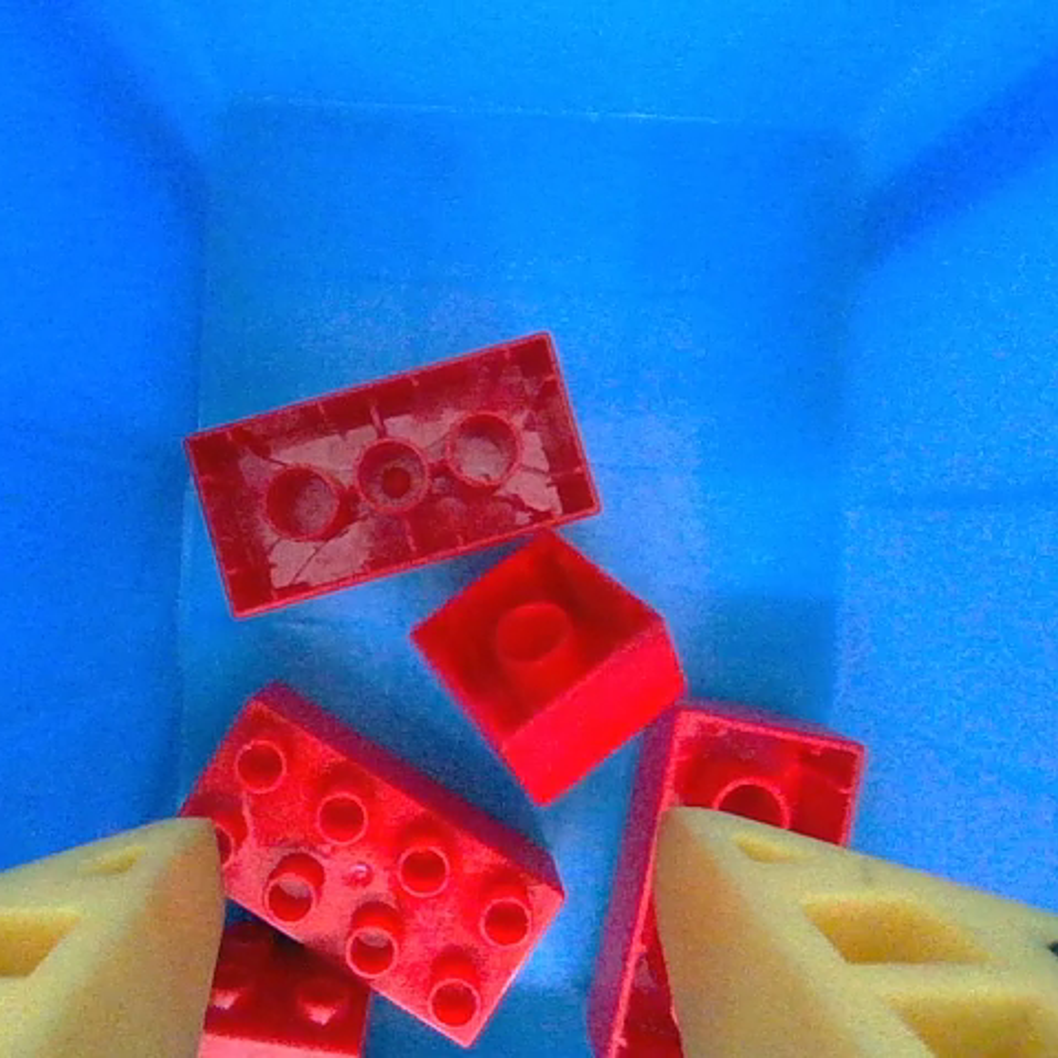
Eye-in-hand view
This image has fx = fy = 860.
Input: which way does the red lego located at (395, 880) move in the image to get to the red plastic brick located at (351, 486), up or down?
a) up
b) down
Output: a
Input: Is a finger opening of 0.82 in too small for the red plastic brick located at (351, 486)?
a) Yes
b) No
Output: a
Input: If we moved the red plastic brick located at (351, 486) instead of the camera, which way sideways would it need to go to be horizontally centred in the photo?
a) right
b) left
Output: a
